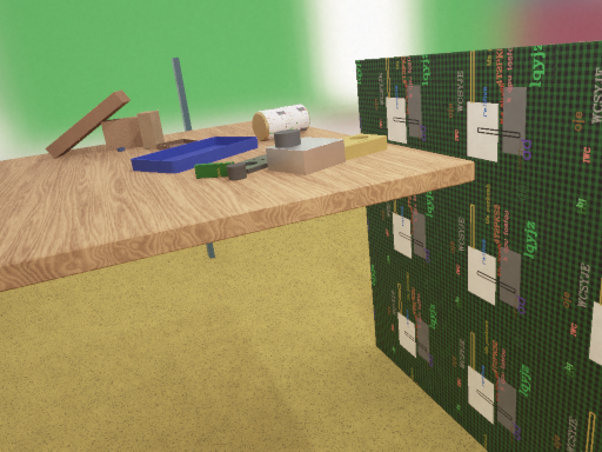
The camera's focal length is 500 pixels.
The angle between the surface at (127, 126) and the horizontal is 89 degrees.
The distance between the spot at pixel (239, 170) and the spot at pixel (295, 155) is 9.1 centimetres.
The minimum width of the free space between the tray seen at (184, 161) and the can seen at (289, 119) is 4.7 centimetres.
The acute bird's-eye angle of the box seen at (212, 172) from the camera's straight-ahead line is 77 degrees.
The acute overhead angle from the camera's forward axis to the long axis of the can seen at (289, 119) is 55 degrees.
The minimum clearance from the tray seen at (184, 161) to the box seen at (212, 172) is 7.4 centimetres.
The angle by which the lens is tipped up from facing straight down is 71 degrees.
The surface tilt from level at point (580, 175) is 90 degrees.
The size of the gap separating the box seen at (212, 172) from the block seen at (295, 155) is 5.4 centimetres.
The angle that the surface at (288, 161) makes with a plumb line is 0 degrees.
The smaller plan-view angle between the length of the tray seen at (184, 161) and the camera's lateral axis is 53 degrees.
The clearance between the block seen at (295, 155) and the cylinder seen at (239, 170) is 4.2 centimetres.
